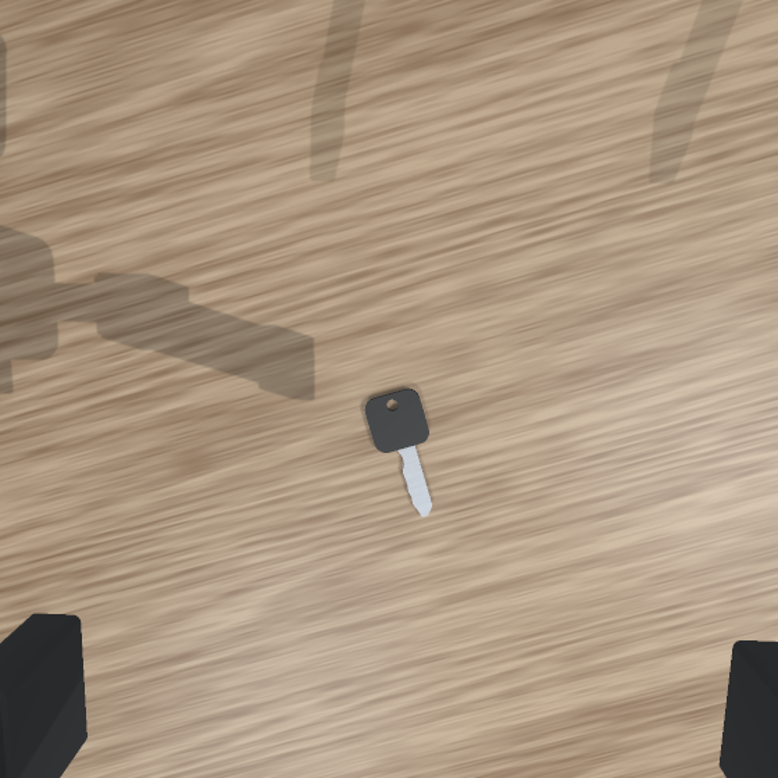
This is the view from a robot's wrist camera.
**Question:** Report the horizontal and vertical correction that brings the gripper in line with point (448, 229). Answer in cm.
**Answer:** right: 1.3 and up: 7.3

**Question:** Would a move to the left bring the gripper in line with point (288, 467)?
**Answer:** yes

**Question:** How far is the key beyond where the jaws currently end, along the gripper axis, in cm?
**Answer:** 14.4

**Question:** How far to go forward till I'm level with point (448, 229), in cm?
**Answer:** 15.1

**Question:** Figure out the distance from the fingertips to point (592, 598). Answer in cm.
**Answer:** 17.1

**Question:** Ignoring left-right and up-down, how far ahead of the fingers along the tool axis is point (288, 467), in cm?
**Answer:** 14.6

